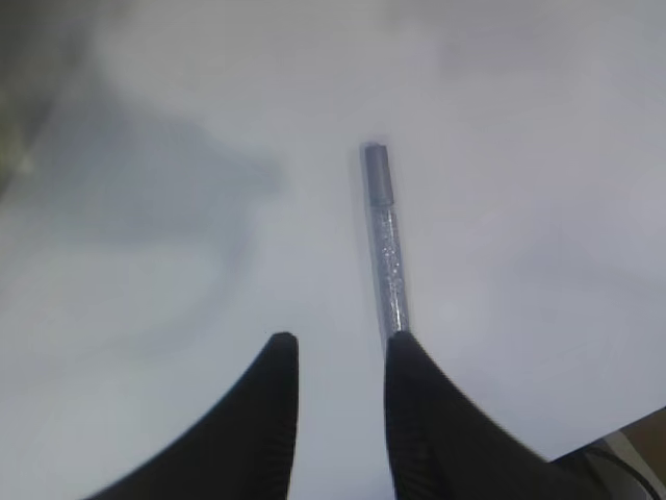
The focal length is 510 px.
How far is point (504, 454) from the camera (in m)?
0.071
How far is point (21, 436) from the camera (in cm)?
27.6
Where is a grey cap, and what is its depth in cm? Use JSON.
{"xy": [380, 190], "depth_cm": 27.3}
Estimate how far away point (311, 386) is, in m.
0.288
